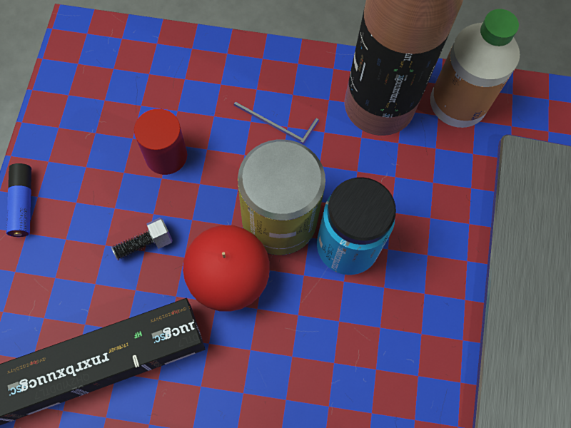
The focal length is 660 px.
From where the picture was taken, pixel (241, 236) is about 58 centimeters away.
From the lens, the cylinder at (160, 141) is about 61 centimeters away.
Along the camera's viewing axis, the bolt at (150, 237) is 62 centimeters out.
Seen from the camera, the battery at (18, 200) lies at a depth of 63 centimeters.
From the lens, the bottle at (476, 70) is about 60 centimeters away.
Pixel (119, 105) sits 69 centimeters from the camera.
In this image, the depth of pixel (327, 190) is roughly 66 centimeters.
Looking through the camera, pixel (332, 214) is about 54 centimeters away.
